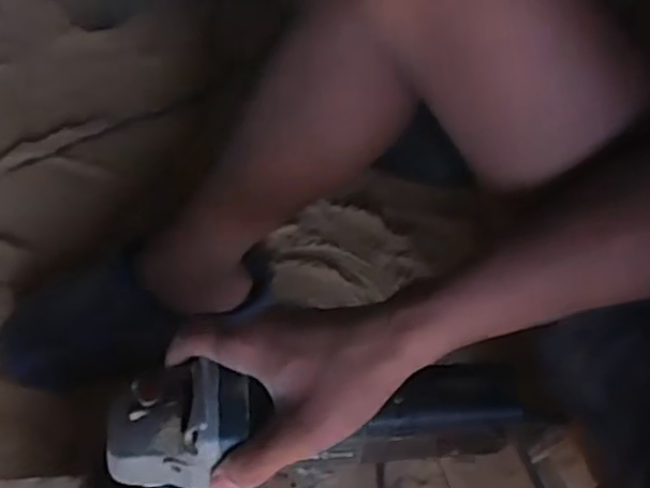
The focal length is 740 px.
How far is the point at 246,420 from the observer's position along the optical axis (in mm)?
410

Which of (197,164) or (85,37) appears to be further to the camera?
(85,37)

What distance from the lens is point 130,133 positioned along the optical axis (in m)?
0.88

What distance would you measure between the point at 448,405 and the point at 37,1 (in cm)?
80.7

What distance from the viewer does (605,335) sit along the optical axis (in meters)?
0.43

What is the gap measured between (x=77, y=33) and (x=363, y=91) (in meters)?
0.62

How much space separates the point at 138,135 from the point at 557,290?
1.990 ft

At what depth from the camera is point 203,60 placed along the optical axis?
38.48 inches

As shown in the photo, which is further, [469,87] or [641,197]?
[469,87]

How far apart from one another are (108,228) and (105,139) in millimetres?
110

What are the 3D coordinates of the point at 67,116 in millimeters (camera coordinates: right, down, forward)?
(-313, -154, 912)

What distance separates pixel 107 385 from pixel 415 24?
50.5 centimetres

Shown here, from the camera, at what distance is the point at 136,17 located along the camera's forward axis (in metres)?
0.96

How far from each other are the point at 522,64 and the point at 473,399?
7.97 inches

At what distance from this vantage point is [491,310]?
395 millimetres

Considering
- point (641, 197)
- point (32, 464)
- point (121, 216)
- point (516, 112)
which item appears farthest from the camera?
point (121, 216)

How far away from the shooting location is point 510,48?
0.43 meters

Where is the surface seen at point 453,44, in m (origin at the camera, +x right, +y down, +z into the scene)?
(0.075, -0.117, 0.437)

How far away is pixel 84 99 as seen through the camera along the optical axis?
36.29 inches

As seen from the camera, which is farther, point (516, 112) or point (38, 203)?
point (38, 203)

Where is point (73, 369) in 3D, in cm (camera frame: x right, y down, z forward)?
(-24.4, 12.2, 71.9)

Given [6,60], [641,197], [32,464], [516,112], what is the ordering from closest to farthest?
[641,197] → [516,112] → [32,464] → [6,60]

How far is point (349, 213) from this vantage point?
0.85 meters
